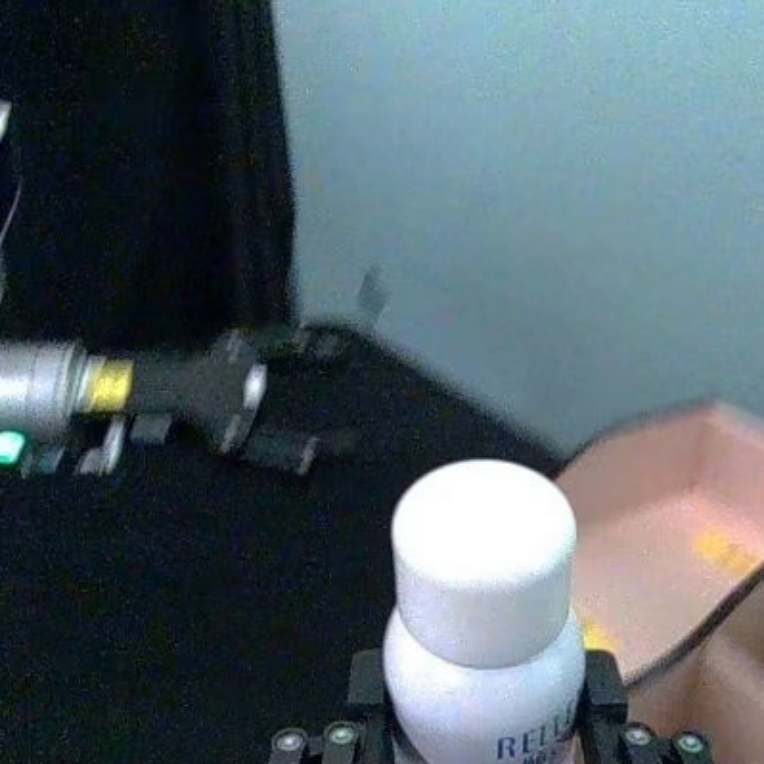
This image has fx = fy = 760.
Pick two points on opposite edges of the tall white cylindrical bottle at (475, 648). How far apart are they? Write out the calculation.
True size: about 3.7 cm
Opposite edges: (383, 653), (580, 643)
Apparent size = sqrt((580 - 383)^2 + (653 - 643)^2) = 197 px
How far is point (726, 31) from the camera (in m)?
0.429
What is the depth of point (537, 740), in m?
0.138
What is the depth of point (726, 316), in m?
0.480
